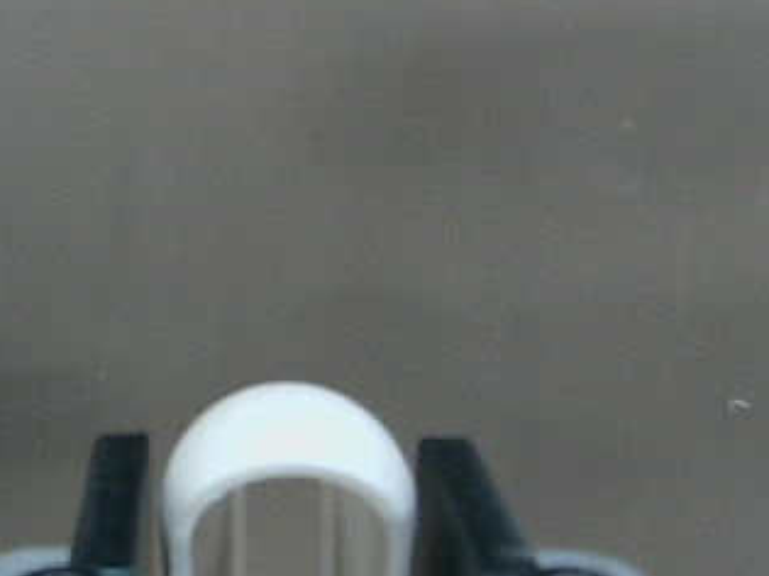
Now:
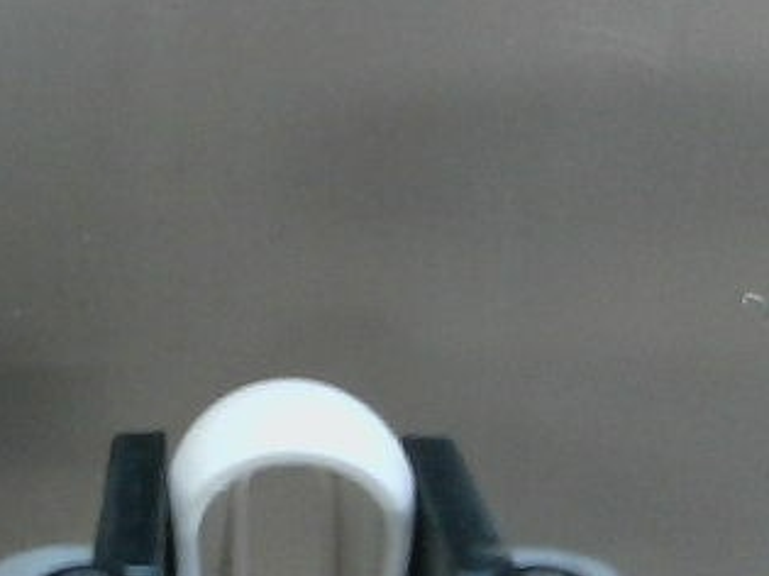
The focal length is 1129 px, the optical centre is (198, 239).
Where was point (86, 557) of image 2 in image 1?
on the gripper
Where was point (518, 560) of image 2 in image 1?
on the gripper
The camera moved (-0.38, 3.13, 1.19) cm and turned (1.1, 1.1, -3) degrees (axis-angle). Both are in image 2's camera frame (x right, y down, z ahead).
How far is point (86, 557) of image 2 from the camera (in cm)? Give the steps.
In image 1: it moves with the camera, so can't triangulate
Depth ≈ 11.7 cm
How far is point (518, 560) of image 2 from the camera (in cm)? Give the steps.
In image 1: it moves with the camera, so can't triangulate
Depth ≈ 11.3 cm
